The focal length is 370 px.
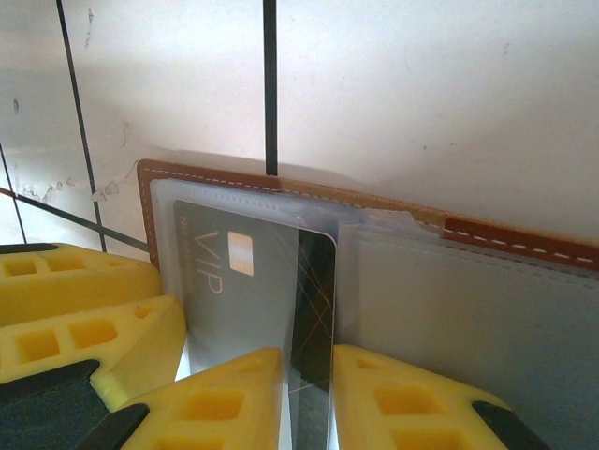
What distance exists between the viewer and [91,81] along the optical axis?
0.448 ft

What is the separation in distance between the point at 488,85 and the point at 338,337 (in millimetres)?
62

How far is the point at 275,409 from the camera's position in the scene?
8.1 cm

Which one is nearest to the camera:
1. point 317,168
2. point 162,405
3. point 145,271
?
point 162,405

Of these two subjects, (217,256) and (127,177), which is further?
(127,177)

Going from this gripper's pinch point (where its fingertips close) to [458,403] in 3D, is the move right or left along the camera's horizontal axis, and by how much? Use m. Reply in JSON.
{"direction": "right", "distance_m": 0.025}

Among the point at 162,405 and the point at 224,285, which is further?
the point at 224,285

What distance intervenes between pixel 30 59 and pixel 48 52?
0.018m

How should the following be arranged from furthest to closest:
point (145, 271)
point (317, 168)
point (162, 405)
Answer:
1. point (145, 271)
2. point (317, 168)
3. point (162, 405)

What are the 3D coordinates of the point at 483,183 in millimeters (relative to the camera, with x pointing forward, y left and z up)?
(69, -34, 9)

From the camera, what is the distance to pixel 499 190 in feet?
0.221

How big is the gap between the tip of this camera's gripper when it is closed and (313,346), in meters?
0.005

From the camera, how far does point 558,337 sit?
6.6 centimetres

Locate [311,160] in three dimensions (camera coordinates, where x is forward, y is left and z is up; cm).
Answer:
(9.0, -0.3, 1.6)

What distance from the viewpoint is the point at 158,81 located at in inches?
4.49

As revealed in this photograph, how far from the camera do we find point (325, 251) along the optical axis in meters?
0.086

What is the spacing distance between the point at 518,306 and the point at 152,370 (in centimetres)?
8.9

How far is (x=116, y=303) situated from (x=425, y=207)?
0.343 ft

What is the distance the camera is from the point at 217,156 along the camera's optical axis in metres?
0.108

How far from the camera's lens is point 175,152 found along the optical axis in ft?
0.390

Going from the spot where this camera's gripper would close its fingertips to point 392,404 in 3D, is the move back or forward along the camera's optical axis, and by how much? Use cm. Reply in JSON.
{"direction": "back", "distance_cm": 2.2}

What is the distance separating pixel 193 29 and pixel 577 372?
11.8 cm

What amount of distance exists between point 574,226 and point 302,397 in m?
0.076

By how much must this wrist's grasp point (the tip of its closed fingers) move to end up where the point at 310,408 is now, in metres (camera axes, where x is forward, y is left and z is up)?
(0.008, -0.001, -0.015)

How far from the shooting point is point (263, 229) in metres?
0.095

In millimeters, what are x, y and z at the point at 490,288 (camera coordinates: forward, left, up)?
(71, -37, -11)
